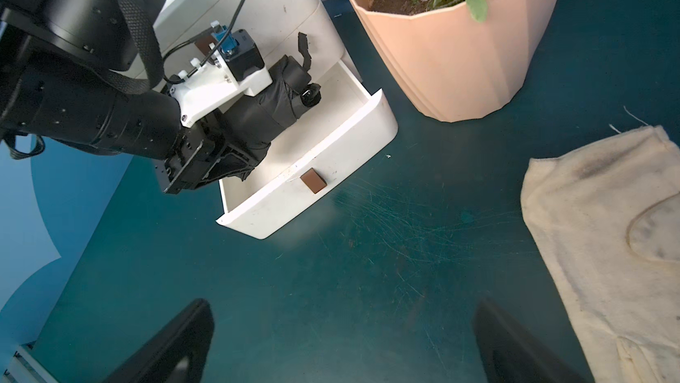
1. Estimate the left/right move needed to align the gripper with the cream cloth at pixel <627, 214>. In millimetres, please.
Right 253mm.
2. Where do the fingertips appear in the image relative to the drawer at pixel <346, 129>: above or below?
Below.
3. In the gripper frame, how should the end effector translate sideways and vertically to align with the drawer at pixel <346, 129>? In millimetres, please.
Right 6mm / down 29mm.
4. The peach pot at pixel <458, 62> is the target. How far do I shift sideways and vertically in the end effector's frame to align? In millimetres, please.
Right 105mm / up 53mm.
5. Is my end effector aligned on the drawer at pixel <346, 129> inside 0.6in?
No.
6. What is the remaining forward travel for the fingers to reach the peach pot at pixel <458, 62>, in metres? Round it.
0.21m.
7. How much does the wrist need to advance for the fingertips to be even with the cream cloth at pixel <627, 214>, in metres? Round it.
0.14m.
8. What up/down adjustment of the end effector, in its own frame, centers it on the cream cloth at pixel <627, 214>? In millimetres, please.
Down 59mm.
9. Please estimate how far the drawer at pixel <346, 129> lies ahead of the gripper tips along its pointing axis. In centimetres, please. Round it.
26cm.
